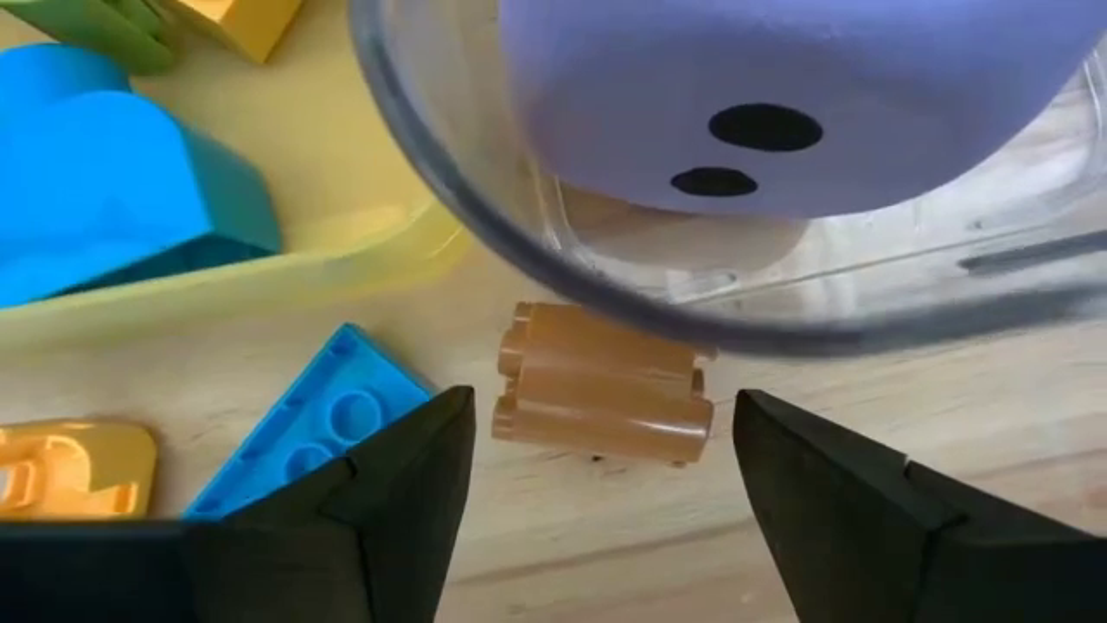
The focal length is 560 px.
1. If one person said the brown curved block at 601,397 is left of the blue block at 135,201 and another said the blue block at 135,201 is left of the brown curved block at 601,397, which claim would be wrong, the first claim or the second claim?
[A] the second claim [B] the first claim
B
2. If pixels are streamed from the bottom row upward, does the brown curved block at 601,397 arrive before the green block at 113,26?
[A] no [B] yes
B
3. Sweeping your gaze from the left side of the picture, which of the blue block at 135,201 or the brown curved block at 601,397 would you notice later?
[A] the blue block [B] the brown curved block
B
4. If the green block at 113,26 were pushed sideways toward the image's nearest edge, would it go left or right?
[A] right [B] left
B
